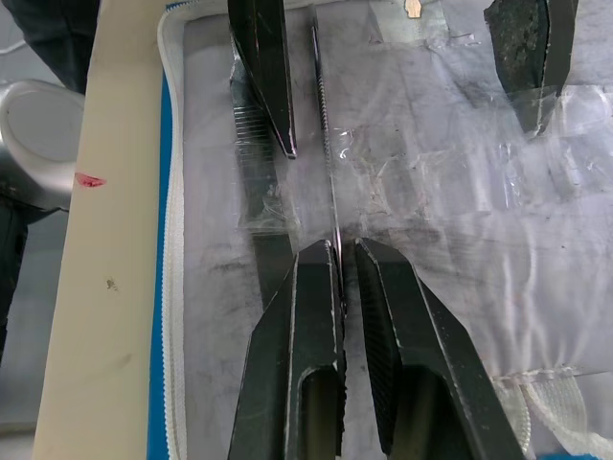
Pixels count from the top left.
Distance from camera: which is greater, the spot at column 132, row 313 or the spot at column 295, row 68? the spot at column 295, row 68
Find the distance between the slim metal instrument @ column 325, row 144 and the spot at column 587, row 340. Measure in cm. ~8.6 cm
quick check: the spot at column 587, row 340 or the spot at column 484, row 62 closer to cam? the spot at column 587, row 340
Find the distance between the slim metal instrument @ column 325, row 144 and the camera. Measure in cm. ~11.4 cm
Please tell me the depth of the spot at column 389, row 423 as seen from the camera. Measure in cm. ~6.5 cm
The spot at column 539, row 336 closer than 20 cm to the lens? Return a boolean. true
